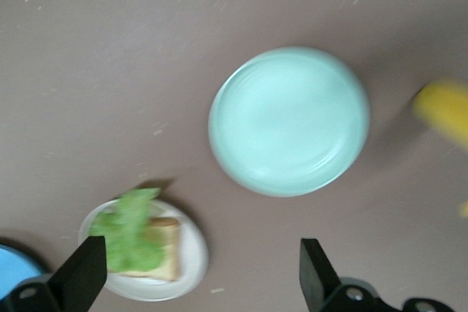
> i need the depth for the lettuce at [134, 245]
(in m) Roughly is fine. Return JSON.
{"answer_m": 0.53}
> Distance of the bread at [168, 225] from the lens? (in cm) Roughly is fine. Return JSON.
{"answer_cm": 51}
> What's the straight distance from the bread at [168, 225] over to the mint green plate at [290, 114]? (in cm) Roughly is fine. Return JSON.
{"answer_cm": 25}
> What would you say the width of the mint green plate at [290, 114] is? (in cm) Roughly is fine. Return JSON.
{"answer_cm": 22}
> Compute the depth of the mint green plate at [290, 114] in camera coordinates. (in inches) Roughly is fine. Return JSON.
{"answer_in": 18}
